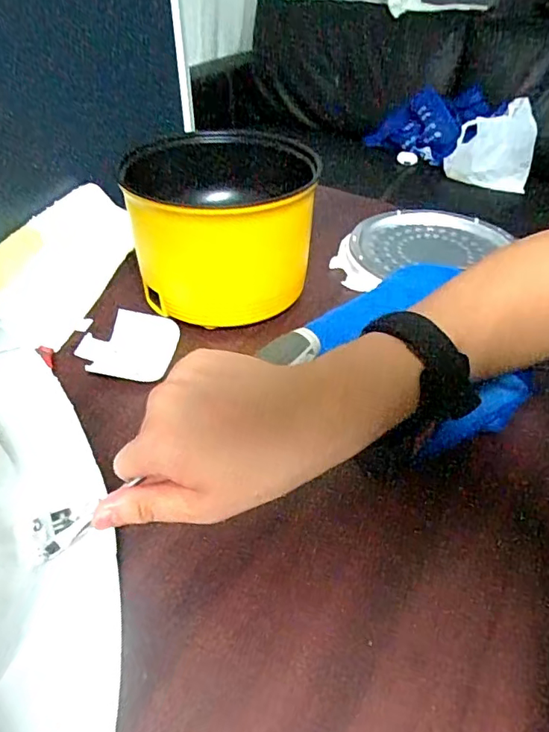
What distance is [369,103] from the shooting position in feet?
6.44

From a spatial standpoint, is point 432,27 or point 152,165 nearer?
point 152,165

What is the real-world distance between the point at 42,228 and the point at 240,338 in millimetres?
255

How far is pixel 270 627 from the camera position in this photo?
287 mm

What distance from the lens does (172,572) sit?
0.994 ft

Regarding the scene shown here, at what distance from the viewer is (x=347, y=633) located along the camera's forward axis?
28.8cm

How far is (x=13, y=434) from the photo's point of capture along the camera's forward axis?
0.27 meters

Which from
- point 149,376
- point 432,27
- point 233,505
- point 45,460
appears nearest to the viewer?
point 233,505

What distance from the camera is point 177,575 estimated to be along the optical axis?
30.2cm

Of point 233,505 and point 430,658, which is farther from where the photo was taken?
point 430,658

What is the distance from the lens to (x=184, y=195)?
54.6cm

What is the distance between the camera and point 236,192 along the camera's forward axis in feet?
1.78

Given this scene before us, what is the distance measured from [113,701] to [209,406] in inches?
5.71

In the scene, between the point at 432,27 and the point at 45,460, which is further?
the point at 432,27

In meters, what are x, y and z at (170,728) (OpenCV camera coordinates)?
(-0.049, 0.169, 0.248)

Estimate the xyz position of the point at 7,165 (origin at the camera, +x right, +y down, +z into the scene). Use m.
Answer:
(-0.291, -0.219, 0.579)

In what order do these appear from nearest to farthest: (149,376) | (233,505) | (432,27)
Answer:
(233,505) → (149,376) → (432,27)

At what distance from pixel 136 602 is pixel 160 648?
0.03 m

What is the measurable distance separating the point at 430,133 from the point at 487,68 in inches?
9.43

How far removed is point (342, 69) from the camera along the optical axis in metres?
1.90

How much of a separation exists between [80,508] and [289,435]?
130 millimetres

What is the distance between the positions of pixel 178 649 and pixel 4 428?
0.471 feet

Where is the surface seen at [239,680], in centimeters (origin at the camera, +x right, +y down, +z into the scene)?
(-1.8, 15.7, 26.6)
